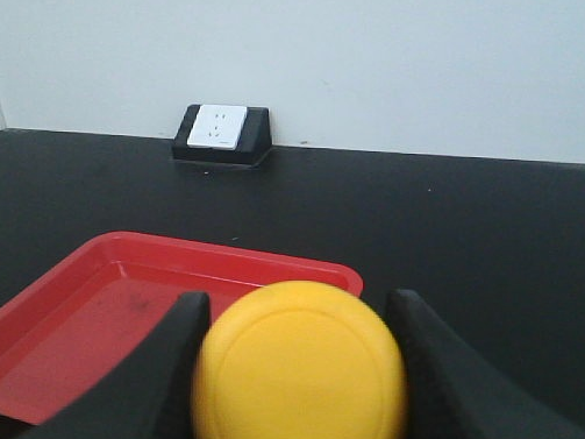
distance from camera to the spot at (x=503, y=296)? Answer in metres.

The depth is 0.592 metres.

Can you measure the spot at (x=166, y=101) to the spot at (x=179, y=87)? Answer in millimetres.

It's about 39 millimetres.

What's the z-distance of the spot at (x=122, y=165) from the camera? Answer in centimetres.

Estimated at 95.5 centimetres.

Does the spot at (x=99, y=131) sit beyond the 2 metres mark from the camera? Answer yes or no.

No.

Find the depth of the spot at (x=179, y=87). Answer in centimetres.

Approximately 100.0 centimetres.

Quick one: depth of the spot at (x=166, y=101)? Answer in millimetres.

1021 millimetres from the camera.

